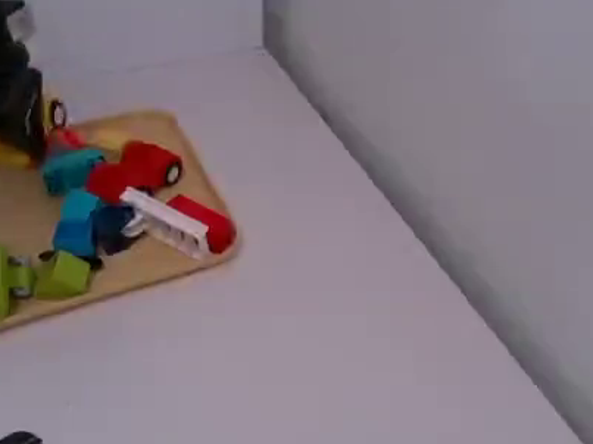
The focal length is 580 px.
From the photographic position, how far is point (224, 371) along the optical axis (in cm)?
46.3

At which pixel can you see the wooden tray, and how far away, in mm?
(21, 208), 591 mm

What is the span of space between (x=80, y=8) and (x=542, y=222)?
2.007 ft

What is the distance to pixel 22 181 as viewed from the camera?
620 mm

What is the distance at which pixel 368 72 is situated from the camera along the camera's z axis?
65.5 centimetres

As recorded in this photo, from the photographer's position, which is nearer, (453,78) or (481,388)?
(481,388)

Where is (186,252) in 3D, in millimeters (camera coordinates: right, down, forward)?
(-104, 29, 551)

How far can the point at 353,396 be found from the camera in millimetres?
449

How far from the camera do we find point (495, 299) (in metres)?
0.528

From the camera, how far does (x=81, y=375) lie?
455mm

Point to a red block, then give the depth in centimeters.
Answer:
(217, 231), 53.5 centimeters

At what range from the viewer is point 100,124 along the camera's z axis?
70.1cm

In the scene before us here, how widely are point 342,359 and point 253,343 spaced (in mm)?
75

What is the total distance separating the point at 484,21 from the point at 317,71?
0.340 m

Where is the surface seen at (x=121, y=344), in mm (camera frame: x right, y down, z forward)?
(-144, 102, 478)

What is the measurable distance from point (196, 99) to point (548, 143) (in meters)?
0.473

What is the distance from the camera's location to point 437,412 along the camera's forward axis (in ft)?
1.449

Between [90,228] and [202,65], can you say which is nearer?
[90,228]

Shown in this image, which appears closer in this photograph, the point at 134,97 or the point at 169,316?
the point at 169,316
